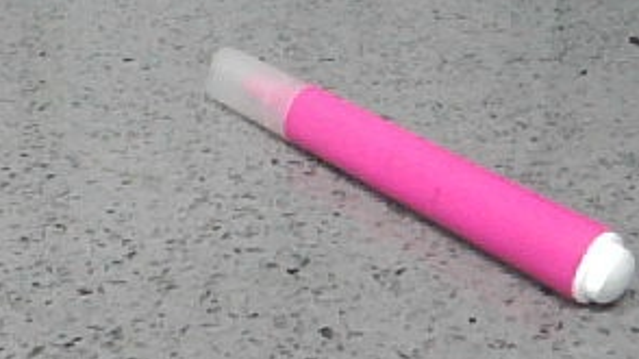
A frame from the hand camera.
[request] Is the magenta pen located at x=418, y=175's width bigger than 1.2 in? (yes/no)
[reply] no
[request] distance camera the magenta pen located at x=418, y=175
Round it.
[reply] 9 in
